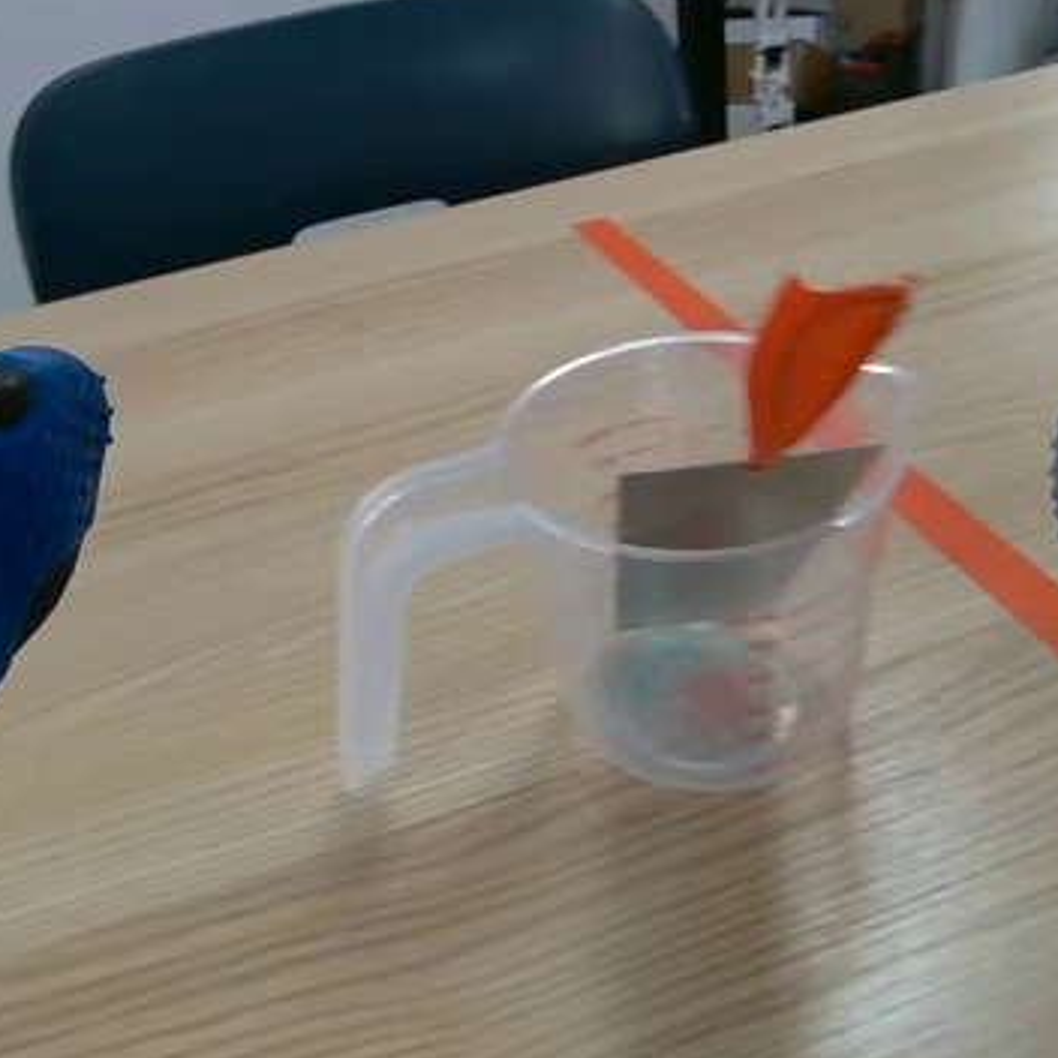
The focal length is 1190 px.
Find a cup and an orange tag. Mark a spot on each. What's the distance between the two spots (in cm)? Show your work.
Cup: pixel (716, 698), depth ≈ 25.6 cm
Orange tag: pixel (816, 341), depth ≈ 15.2 cm
Offset in the image plane ≈ 7.1 cm
Depth offset = 25.6 − 15.2 = 10.4 cm
Total distance = √(offset in the image plane² + depth offset²) = √(7.1² + 10.4²) = 12.6 cm
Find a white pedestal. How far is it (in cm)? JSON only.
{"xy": [996, 40], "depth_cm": 233.7}
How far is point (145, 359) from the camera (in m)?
0.531
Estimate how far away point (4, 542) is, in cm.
10.3
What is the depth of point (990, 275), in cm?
50.0
